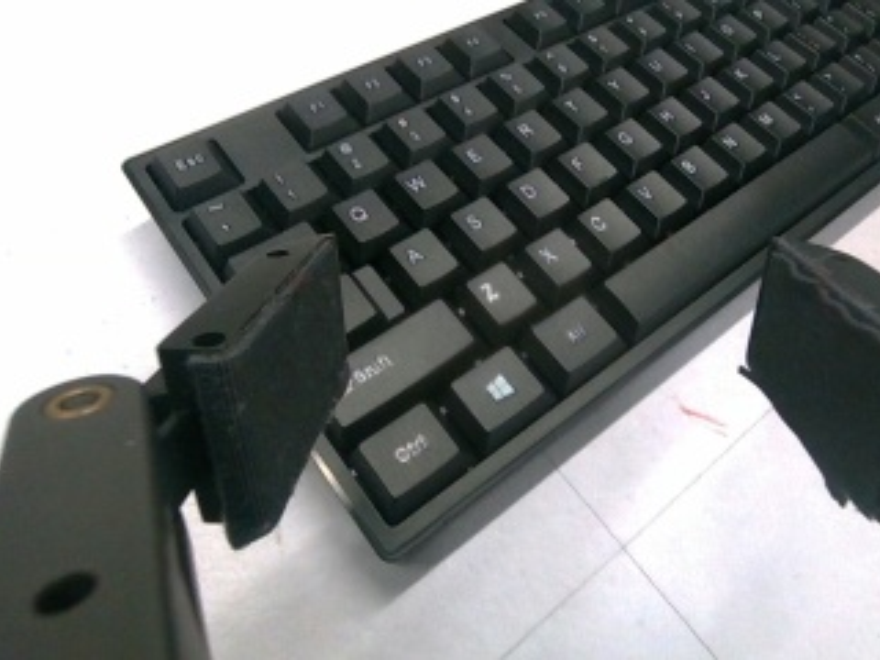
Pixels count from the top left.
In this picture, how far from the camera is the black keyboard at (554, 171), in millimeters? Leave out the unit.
172
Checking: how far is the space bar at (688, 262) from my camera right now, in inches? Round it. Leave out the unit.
6
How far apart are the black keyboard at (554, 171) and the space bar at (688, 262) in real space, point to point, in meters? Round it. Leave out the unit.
0.05
